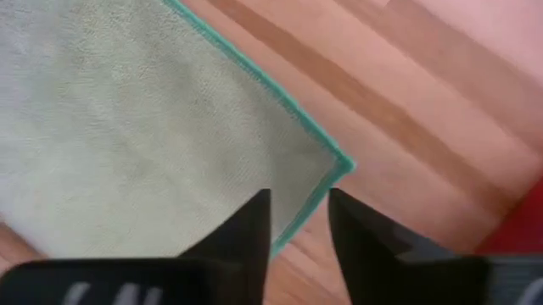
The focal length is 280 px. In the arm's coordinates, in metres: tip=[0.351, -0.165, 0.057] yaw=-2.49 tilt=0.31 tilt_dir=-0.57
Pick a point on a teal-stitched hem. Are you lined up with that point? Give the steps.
Teal-stitched hem: at (344, 166)
Going straight down, the gripper lands at: (305, 176)
Offset right in the picture ~ 0.024 m
Offset up in the picture ~ 0.007 m
Picture right, in the arm's axes = (cos(yaw), sin(yaw)) = (cos(-2.49), sin(-2.49)) = (-0.795, -0.606)
Picture up, in the arm's axes = (-sin(yaw), cos(yaw)) = (0.606, -0.795)
Move = offset right * picture right + offset up * picture up = 0.024 * (-0.795, -0.606) + 0.007 * (0.606, -0.795) = (-0.015, -0.020) m
New position = tip + move = (0.351, -0.165) + (-0.015, -0.020) = (0.336, -0.185) m
Distance to move = sqrt((-0.015)**2 + (-0.020)**2) = 0.025 m
Lined up (within 0.02 m)? 0.025 >= 0.02, so no
